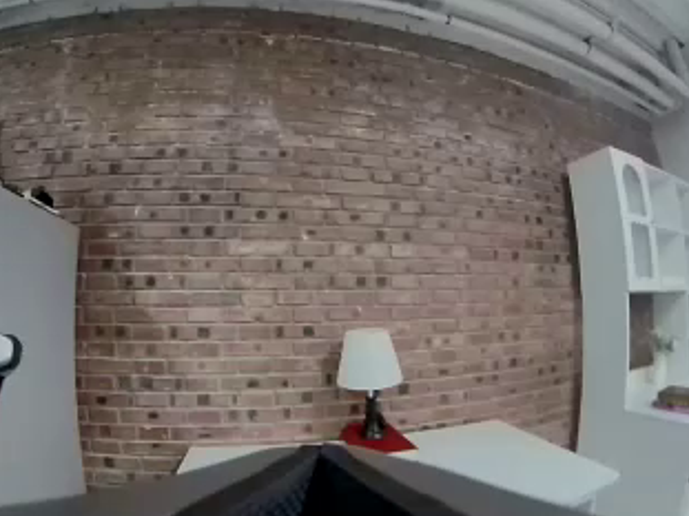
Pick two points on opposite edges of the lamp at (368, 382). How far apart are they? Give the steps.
Real size ~ 17.5 cm
Edges: (337, 377), (391, 387)
Size in pixels = sqrt((391 - 337)**2 + (387 - 377)**2) = 55 px
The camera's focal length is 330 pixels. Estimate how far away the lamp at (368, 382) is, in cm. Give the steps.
Distance = focal length * real size / size in pixels = 330 * 17.5 / 55 = 105.0 cm
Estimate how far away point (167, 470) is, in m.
1.039
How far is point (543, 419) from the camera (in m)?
1.352
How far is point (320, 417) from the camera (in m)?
1.161
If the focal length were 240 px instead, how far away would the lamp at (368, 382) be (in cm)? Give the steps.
Distance = focal length * real size / size in pixels = 240 * 17.5 / 55 = 76.4 cm
